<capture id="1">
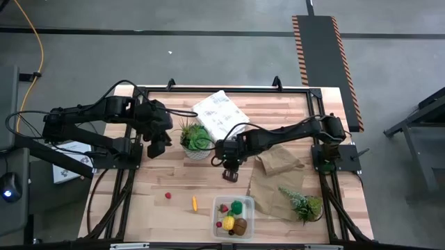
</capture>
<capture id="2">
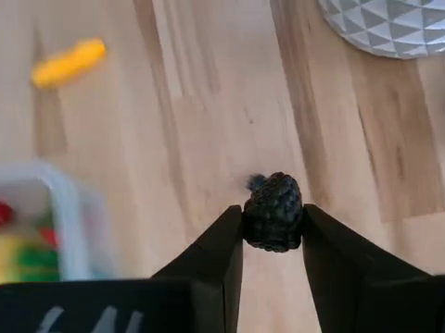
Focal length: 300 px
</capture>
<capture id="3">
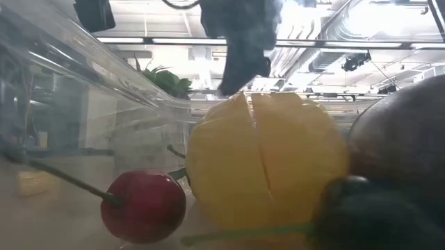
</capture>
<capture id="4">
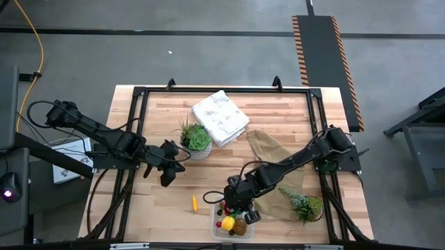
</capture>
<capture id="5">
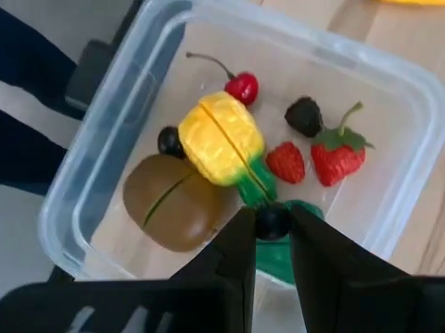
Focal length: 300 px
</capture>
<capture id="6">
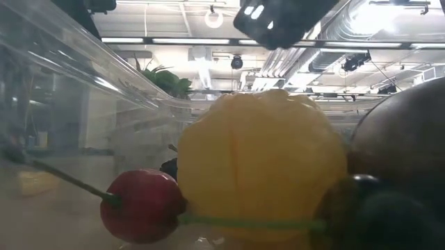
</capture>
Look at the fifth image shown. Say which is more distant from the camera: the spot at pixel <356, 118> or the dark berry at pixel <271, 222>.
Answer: The spot at pixel <356, 118>.
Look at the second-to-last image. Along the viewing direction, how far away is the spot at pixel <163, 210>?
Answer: 0.178 m.
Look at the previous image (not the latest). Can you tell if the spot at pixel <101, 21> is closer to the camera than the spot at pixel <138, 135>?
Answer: No.
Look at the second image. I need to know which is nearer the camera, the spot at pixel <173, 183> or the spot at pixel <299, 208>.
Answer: The spot at pixel <299, 208>.
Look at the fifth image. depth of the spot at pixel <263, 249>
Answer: 0.167 m.
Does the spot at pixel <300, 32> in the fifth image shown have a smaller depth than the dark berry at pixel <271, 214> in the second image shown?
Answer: No.
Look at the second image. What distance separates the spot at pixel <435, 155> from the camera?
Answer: 0.190 m.
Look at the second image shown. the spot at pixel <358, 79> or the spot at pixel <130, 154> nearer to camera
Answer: The spot at pixel <358, 79>.
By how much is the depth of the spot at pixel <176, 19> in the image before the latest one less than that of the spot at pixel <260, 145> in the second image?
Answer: 0.033 m.
